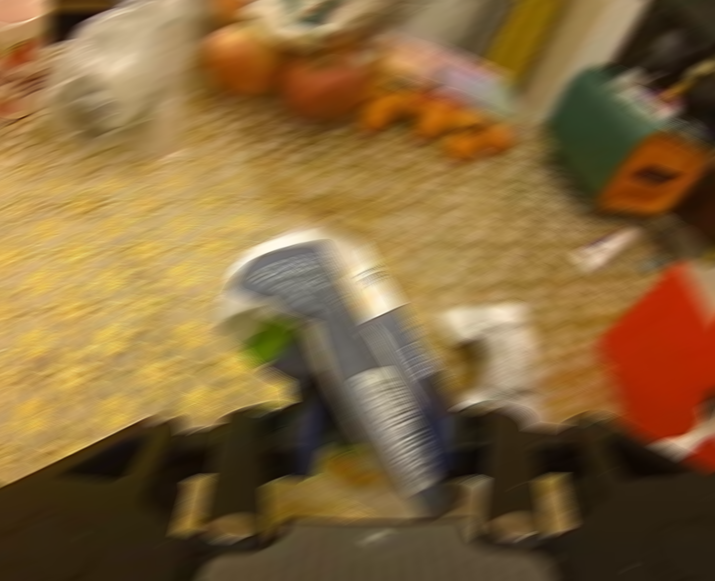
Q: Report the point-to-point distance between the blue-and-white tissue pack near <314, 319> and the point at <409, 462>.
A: 44 millimetres
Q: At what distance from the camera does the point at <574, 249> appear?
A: 476 millimetres
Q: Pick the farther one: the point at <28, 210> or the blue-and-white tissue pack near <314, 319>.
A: The point at <28, 210>
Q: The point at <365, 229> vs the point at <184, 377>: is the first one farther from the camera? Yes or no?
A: Yes
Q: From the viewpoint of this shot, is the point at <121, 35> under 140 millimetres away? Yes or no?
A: No
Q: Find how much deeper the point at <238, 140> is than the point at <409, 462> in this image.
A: 291 millimetres
